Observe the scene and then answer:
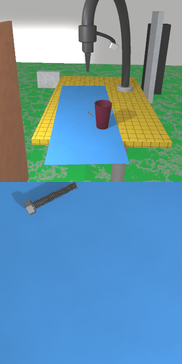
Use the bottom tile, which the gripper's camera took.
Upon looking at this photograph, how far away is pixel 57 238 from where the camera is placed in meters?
0.30

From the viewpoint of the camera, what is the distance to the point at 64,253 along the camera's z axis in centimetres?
31.0

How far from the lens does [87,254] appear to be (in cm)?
31.3

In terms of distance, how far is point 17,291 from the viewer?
319mm

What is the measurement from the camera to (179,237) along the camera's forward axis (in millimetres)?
317

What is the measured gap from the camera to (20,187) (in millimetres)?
283
